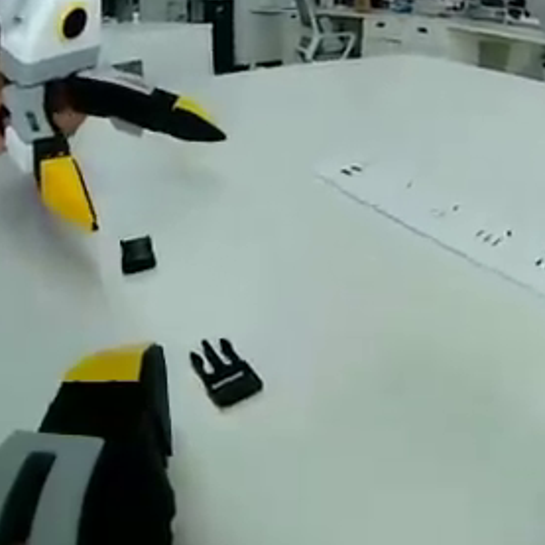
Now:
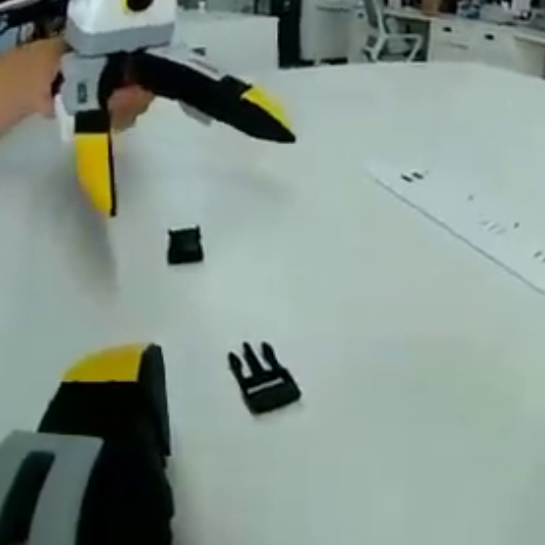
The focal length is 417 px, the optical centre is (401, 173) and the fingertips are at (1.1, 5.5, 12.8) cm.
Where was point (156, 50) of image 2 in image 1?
[86, 72]
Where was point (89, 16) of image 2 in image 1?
[26, 47]
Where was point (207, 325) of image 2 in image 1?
[167, 328]
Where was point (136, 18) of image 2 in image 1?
[70, 44]
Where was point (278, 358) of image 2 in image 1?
[237, 352]
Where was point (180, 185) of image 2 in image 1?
[125, 197]
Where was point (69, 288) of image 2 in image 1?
[31, 306]
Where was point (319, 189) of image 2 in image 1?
[263, 190]
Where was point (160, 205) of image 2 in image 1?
[109, 218]
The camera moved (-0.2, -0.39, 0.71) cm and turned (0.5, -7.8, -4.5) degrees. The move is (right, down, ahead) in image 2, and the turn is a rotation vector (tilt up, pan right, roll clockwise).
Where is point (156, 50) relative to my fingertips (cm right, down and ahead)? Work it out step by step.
Match in image 1: (86, 72)
Lens distortion: too large to triangulate
Depth: about 21.8 cm
Right of the camera: about -15.2 cm
Down from the camera: about -7.7 cm
Offset = (right, down, depth) - fingertips = (-15.2, -7.7, 21.8) - (1.1, 5.5, 12.8) = (-16.3, -13.2, 9.0) cm
Would the fingertips close on that exact spot? no
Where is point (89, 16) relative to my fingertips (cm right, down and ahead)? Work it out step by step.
Match in image 1: (26, 47)
Lens distortion: too large to triangulate
Depth: about 16.6 cm
Right of the camera: about -16.9 cm
Down from the camera: about -8.5 cm
Offset = (right, down, depth) - fingertips = (-16.9, -8.5, 16.6) - (1.1, 5.5, 12.8) = (-18.0, -14.0, 3.8) cm
Would the fingertips close on that exact spot? no
